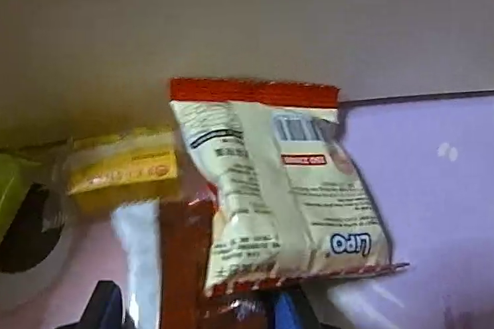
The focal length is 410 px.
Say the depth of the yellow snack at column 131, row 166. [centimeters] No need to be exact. 14 centimeters.
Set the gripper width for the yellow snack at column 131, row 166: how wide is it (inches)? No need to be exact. 1 inch.
